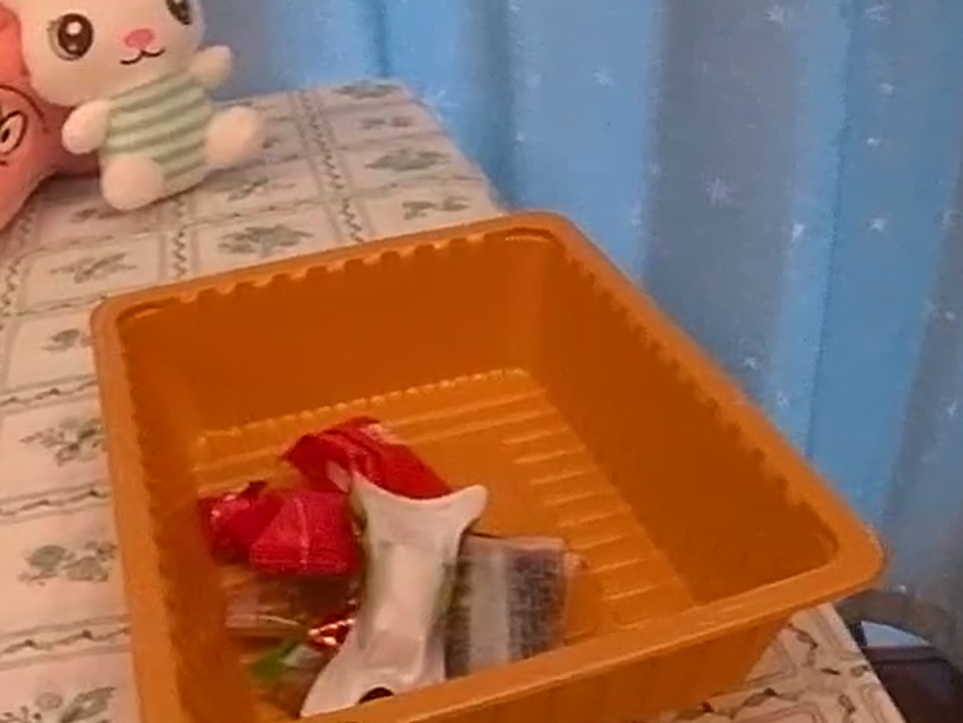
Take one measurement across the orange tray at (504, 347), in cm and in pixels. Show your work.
Actual size ≈ 21.6 cm
Edge pixels: (121, 561), (781, 437)
Size in pixels = sqrt((781 - 121)^2 + (561 - 437)^2) = 672 px
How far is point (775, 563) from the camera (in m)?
0.356
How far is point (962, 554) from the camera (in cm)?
121.6
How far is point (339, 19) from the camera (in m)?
0.885
